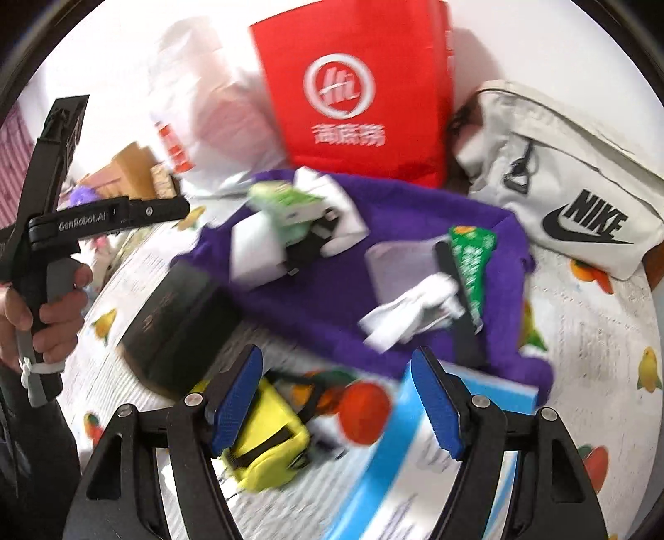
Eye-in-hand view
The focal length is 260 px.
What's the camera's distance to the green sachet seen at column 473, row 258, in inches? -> 8.9
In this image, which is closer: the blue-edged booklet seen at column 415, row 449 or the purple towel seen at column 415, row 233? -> blue-edged booklet
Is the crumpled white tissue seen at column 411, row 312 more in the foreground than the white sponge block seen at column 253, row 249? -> yes
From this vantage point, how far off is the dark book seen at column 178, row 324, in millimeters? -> 182
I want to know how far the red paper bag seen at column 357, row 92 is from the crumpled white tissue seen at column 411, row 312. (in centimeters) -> 24.0
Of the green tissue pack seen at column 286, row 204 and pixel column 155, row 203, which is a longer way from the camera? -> green tissue pack seen at column 286, row 204
